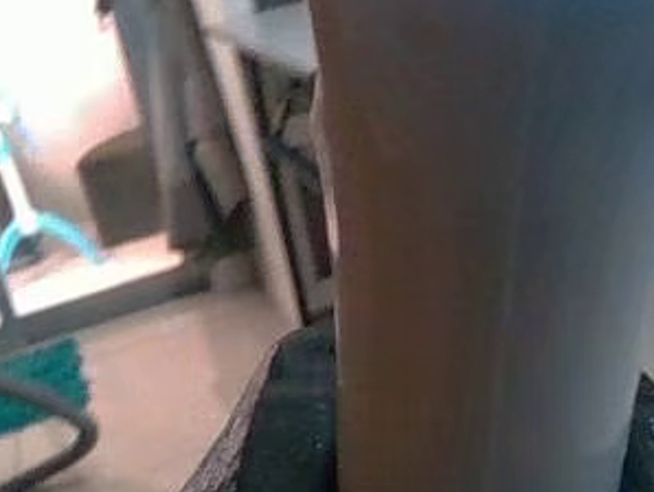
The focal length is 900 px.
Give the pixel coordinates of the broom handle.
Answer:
[514,205]

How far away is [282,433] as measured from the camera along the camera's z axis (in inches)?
2.60

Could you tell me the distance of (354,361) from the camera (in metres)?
0.06

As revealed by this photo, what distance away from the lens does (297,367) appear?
0.07m

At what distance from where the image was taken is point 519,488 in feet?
0.19

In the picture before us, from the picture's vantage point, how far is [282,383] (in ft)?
0.23

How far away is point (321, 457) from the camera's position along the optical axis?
0.07 m
